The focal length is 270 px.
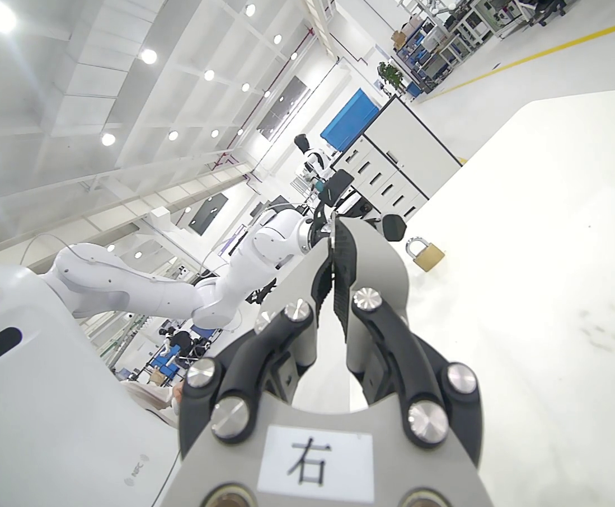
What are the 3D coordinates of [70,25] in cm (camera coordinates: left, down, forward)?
(256.2, -242.1, 249.8)

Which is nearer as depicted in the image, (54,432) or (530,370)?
(530,370)

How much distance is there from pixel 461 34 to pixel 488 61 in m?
1.27

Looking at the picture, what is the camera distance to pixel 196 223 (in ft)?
20.01

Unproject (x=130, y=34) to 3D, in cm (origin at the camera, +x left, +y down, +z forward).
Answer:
(210.6, -257.7, 287.2)

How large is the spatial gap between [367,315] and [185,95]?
5465 mm

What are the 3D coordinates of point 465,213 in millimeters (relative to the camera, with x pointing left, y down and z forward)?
(-287, -72, 456)

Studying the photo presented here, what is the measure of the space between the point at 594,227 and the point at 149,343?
6.22m

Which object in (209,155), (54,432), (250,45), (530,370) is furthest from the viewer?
(209,155)

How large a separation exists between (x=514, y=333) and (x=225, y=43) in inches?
218.82

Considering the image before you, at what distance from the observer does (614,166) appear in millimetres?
250

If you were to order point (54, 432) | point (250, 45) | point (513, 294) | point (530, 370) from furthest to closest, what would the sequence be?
1. point (250, 45)
2. point (54, 432)
3. point (513, 294)
4. point (530, 370)

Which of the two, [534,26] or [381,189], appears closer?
[381,189]

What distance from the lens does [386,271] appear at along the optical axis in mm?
97

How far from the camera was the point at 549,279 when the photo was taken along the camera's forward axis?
250mm

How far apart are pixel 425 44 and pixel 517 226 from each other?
20.108 ft

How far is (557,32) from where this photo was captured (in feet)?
7.38

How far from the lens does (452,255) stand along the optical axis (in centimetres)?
41.8

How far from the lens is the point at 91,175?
13.116 ft

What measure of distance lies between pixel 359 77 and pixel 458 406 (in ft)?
23.04

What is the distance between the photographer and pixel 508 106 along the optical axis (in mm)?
2203

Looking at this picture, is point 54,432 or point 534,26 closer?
point 54,432

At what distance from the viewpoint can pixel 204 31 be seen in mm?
3641
